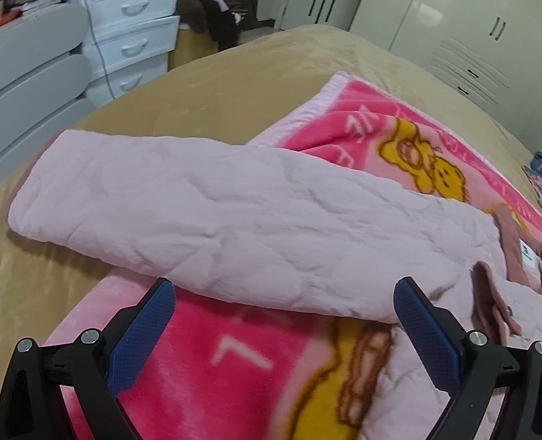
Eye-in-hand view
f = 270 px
Give me the depth of the spot at pixel [159, 323].
0.096 m from the camera.
delta depth the spot at pixel [88, 61] vs the spot at pixel [319, 366]?
My estimate is 0.490 m.
Guess how far the spot at pixel [484, 305] is from the lens.
Its depth is about 0.220 m.
State how much farther from the camera the spot at pixel [269, 166] is than the spot at pixel [219, 230].
Estimated 0.064 m.
Measure the straight-line distance from the spot at pixel [219, 230] to the spot at pixel [319, 366].
They're about 0.136 m apart.
